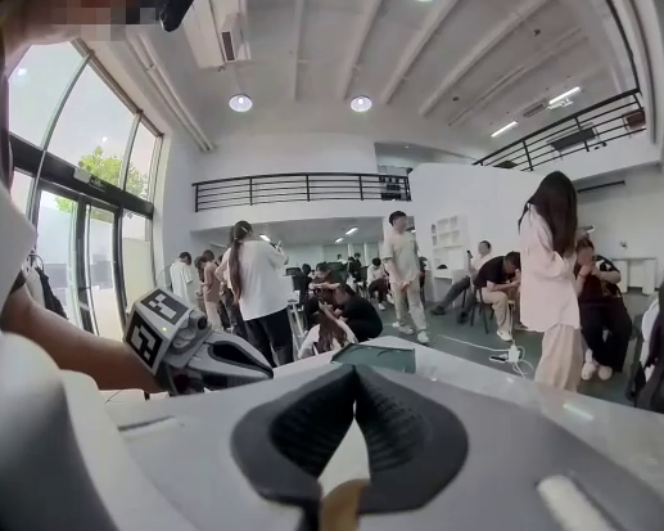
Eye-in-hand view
Prompt: Tell me the distance from the viewpoint to the spot at pixel 522,331.
(1) 12 ft
(2) 6 ft
Response: (2) 6 ft

Prompt: If you stretched a string from the spot at pixel 290,197 straight to the spot at pixel 488,220, how long would it be?
(1) 17 ft
(2) 4 ft
(3) 2 ft
(4) 8 ft
Response: (1) 17 ft

Prompt: How far into the scene is the spot at pixel 396,199, counting from the camera?
(1) 9 ft
(2) 19 ft
Response: (2) 19 ft

Prompt: How far does the camera sit from the spot at pixel 290,197?
(1) 2 ft
(2) 9 ft
(3) 5 ft
(4) 18 ft
Response: (4) 18 ft

